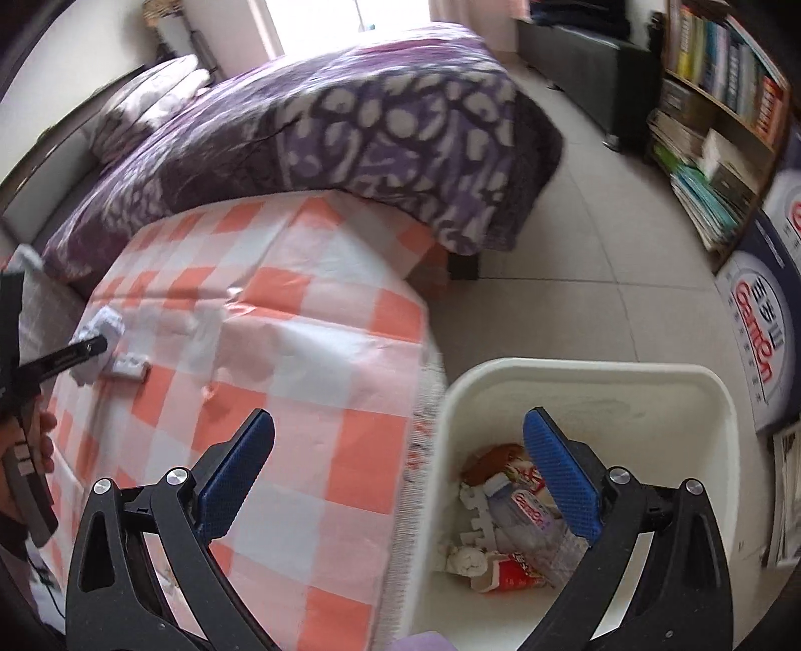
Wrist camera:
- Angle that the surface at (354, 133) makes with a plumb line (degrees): 32
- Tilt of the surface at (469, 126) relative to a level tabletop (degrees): 49
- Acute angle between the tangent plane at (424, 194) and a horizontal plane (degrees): 77
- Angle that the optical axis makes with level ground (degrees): 58
